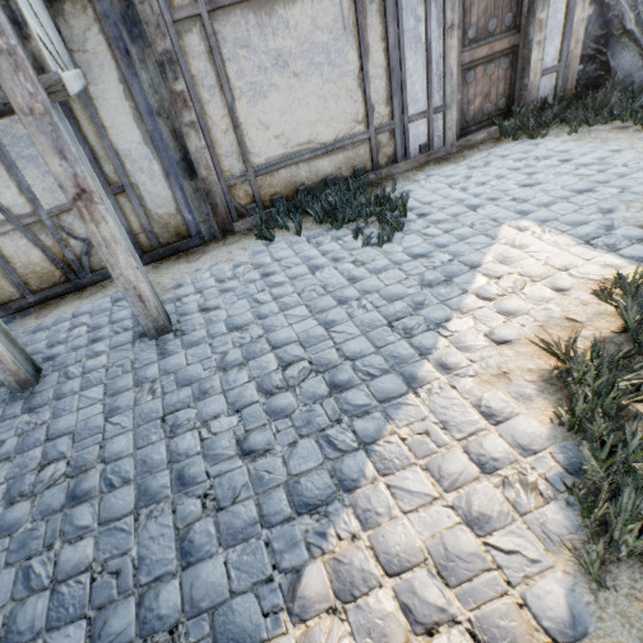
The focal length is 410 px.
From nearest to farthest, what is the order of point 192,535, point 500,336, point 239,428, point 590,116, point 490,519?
point 490,519, point 192,535, point 239,428, point 500,336, point 590,116

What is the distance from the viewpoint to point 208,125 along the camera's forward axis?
16.3ft

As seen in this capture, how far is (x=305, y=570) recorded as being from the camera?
6.79 ft

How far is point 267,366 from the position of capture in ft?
11.1

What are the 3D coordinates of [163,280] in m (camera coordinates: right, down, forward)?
(-1.99, -0.52, 5.02)

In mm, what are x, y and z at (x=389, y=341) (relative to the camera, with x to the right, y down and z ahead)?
(540, 165, 3349)

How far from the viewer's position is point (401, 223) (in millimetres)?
4719

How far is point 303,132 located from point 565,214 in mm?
3236

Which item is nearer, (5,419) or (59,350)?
(5,419)

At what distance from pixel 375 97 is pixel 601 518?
5.32m

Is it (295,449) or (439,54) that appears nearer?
(295,449)

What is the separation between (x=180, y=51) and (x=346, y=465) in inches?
182

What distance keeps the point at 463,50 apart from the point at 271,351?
5.04 metres

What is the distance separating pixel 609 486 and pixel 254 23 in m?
5.32

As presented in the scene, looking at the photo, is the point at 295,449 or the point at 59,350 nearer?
the point at 295,449

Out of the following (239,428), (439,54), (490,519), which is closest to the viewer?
(490,519)

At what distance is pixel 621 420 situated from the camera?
2282mm

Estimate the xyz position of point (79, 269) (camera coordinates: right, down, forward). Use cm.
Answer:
(-316, -67, 513)

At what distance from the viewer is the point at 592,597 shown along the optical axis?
181cm

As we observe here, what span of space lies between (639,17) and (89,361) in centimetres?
852

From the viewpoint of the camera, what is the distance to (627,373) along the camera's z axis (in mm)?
2709

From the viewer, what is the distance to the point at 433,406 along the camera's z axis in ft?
9.06

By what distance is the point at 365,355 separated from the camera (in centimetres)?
327
